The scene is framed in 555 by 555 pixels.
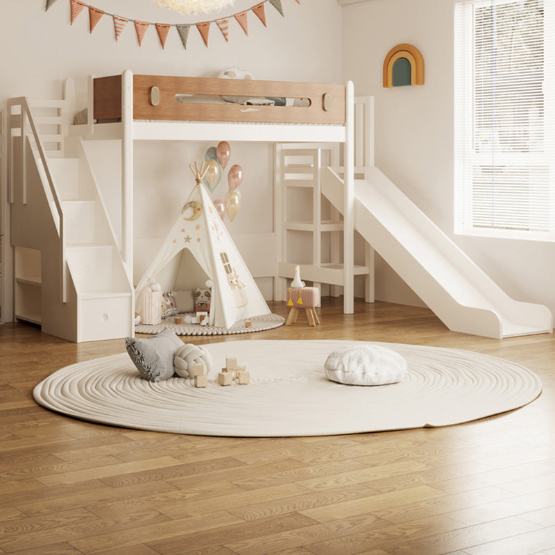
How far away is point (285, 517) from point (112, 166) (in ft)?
13.5

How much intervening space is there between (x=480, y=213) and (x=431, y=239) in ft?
1.33

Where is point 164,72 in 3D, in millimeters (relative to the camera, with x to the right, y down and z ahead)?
(-799, -1445, 6090)

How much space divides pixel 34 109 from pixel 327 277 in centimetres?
231

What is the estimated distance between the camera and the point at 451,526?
218 cm

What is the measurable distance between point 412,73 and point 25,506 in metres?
4.72

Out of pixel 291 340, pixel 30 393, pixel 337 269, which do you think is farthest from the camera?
pixel 337 269

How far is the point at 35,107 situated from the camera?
18.2ft

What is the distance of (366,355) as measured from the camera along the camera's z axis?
3.71m

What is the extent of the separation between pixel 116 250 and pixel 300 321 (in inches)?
51.0

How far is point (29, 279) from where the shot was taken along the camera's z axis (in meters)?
5.43

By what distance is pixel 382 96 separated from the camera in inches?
257

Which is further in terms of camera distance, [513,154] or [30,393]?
[513,154]

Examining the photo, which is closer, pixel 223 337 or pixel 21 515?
pixel 21 515

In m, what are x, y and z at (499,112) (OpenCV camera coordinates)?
(1.46, -1.09, 5.68)

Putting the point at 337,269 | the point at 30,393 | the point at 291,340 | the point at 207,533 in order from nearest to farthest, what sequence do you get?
the point at 207,533 < the point at 30,393 < the point at 291,340 < the point at 337,269

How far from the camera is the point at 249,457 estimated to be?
2.78m

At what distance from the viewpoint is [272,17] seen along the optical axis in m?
6.51

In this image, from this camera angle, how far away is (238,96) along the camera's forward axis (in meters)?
5.39

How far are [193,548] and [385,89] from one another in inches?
198

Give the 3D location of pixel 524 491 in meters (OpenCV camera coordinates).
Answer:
(0.70, 0.61, 2.45)

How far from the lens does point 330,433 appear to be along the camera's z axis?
3.02m

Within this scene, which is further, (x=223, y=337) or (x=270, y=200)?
(x=270, y=200)
